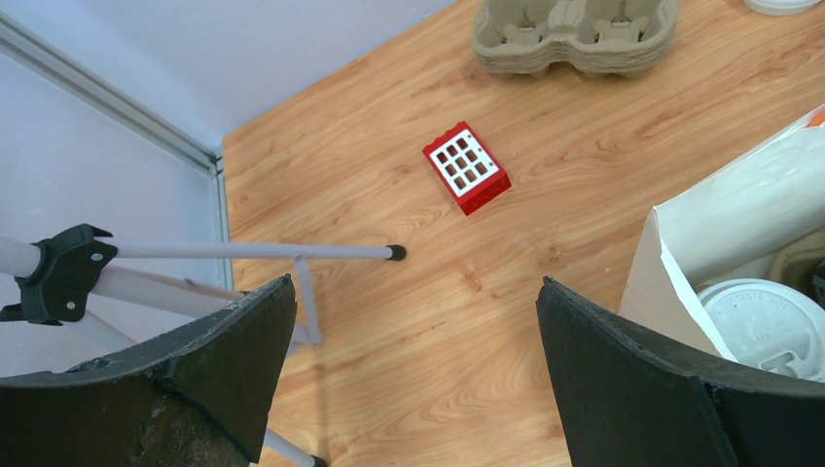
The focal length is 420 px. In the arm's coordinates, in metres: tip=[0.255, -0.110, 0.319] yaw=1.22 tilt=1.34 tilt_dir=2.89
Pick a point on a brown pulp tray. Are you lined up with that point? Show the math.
Brown pulp tray: at (562, 19)
Going straight down, the gripper lands at: (536, 379)
Error right in the picture ≈ 0.078 m
Error up in the picture ≈ 0.362 m
Picture right, in the arm's axes = (cos(yaw), sin(yaw)) = (cos(1.22), sin(1.22)) = (0.344, 0.939)
Picture up, in the arm's axes = (-sin(yaw), cos(yaw)) = (-0.939, 0.344)
Move = error right × picture right + error up × picture up = 0.078 × (0.344, 0.939) + 0.362 × (-0.939, 0.344) = (-0.313, 0.198) m
Goal = tip + move = (0.255, -0.110) + (-0.313, 0.198) = (-0.058, 0.088) m
Distance to move = √((-0.313)² + 0.198²) = 0.370 m
Lined up (within 0.02 m)? 0.370 ≥ 0.02, so no
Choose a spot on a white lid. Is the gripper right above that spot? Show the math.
White lid: at (769, 320)
Going straight down, the gripper lands at: (536, 379)
Error right in the picture ≈ 0.162 m
Error up in the picture ≈ 0.018 m
Picture right, in the arm's axes = (cos(yaw), sin(yaw)) = (cos(1.22), sin(1.22)) = (0.344, 0.939)
Picture up, in the arm's axes = (-sin(yaw), cos(yaw)) = (-0.939, 0.344)
Move = error right × picture right + error up × picture up = 0.162 × (0.344, 0.939) + 0.018 × (-0.939, 0.344) = (0.039, 0.158) m
Goal = tip + move = (0.255, -0.110) + (0.039, 0.158) = (0.294, 0.048) m
Distance to move = √(0.039² + 0.158²) = 0.163 m
Lined up (within 0.02 m)? 0.163 ≥ 0.02, so no
